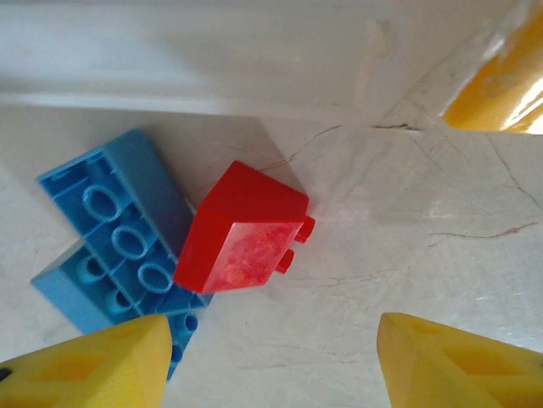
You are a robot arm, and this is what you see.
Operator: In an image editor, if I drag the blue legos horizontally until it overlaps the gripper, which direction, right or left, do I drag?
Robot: right
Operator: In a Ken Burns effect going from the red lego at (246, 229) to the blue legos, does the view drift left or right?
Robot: left
